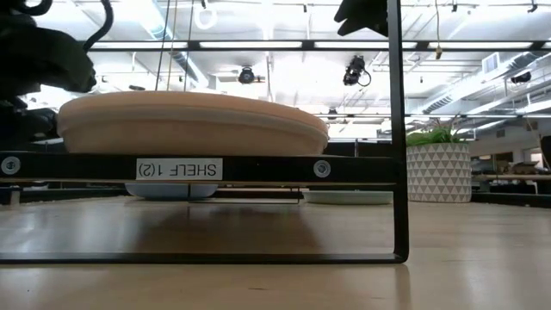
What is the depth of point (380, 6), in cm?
44.0
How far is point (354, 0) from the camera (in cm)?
39.9
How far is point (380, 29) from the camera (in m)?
0.495
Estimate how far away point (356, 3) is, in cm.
39.6
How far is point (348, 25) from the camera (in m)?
0.438
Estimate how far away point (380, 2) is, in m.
0.441
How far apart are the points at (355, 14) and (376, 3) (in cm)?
3.7
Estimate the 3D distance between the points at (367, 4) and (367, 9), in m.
0.010
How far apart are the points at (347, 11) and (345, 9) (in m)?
0.005
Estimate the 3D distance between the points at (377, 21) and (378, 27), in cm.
6.1
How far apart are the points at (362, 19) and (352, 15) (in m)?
0.018
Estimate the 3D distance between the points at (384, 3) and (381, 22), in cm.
2.8
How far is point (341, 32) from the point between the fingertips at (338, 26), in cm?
1.4
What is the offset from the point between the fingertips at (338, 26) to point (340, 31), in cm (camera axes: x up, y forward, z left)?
-0.2, 1.3, -0.6
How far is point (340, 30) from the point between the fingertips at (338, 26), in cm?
1.4
